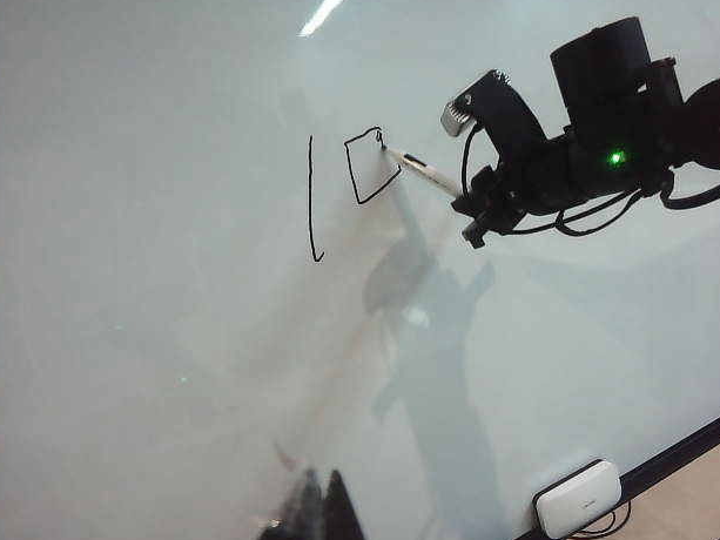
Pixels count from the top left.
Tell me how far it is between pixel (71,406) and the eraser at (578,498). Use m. About 0.612 m apart.
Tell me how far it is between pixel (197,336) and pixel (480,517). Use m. About 0.430 m apart.
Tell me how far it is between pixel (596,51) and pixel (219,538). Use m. About 0.576 m apart.
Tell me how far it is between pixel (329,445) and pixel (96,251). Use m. About 0.317 m apart.
